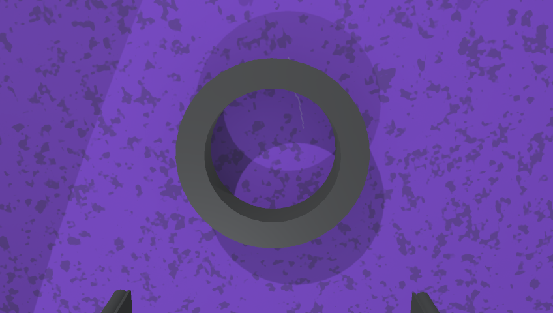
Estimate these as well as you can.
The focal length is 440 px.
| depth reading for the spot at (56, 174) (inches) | 10.6 |
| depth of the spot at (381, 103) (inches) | 10.3 |
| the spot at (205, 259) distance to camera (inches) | 11.1 |
